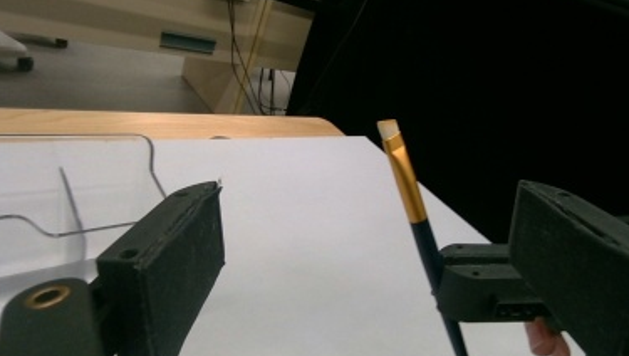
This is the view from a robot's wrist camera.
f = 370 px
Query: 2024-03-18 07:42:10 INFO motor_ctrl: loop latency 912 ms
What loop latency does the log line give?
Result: The log line gives a loop latency of 912 ms.
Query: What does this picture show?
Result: A paintbrush with a dark handle and a gold-coloured ferrule stands upright near the black jaws of a gripper, above a white-topped table with a clear container on the left.
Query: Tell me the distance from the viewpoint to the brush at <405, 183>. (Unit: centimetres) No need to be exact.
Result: It's roughly 14cm from the lens.
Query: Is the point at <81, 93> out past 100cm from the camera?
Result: yes
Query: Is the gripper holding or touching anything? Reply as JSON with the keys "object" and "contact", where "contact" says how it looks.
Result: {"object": "paintbrush", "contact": "appears to be against the right jaw, not clamped between both jaws"}
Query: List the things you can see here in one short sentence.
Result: I can see a paintbrush, two black gripper jaws, a white tabletop with a wooden edge, a clear container, some cables, a dark backdrop and part of a fingertip.
